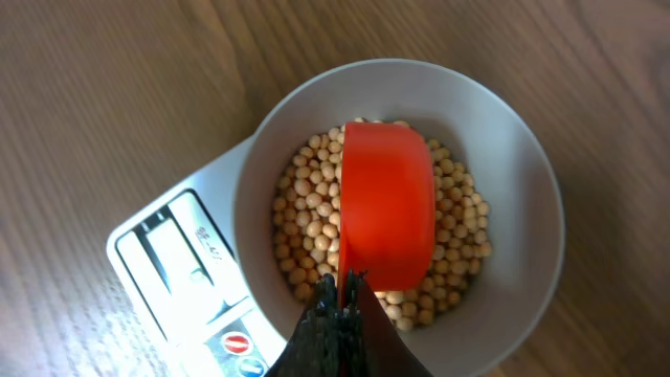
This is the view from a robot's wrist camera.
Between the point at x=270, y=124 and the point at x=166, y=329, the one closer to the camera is the point at x=270, y=124.
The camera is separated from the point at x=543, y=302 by 0.12 m.
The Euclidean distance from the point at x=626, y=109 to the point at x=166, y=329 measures 0.31 m.
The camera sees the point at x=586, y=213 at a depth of 0.21 m.
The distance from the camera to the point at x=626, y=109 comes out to 0.22 m.
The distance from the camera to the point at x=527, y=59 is 0.23 m.
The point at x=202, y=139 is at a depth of 0.21 m.
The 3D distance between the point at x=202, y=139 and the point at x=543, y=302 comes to 0.20 m.
